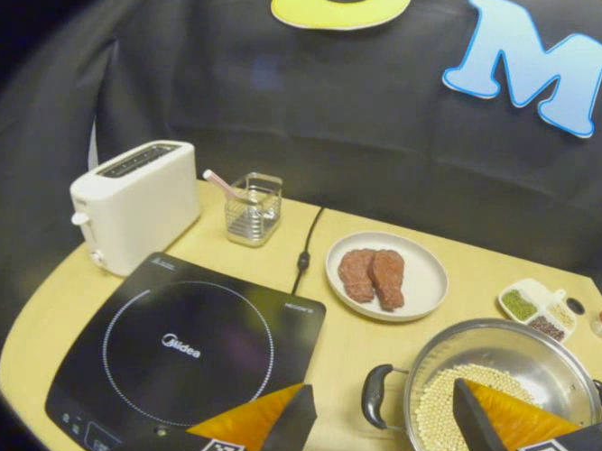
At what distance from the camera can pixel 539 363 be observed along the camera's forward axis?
25.7 centimetres

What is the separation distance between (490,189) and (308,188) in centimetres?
42.6

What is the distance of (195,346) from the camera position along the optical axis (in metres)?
0.293

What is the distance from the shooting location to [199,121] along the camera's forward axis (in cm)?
67.7

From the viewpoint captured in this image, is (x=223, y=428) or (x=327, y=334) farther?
(x=327, y=334)

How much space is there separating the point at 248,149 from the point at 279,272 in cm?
36.9

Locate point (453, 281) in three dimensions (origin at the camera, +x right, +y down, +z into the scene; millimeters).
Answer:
(287, 121, 483)

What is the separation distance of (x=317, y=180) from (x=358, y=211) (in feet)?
0.424

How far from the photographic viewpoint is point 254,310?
0.353 metres

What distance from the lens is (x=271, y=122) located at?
2.056 feet

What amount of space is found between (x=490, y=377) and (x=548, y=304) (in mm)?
277

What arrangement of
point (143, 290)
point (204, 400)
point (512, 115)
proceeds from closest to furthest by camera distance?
point (204, 400) → point (143, 290) → point (512, 115)

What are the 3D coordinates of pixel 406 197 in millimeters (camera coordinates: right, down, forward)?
(236, -77, 620)

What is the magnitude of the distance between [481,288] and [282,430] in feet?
1.700

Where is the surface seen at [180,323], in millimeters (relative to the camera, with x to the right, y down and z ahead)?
(-159, 128, 320)

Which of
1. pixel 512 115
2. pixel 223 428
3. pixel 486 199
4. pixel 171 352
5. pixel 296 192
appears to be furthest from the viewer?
pixel 296 192

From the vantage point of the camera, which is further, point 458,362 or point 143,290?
point 143,290

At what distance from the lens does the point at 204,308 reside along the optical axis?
348mm

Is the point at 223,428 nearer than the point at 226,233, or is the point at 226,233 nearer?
the point at 223,428

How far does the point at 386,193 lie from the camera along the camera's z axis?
2.070ft

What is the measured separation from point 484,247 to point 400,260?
11.88 inches

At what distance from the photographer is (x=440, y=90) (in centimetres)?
47.6

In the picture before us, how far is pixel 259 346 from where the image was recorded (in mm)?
303
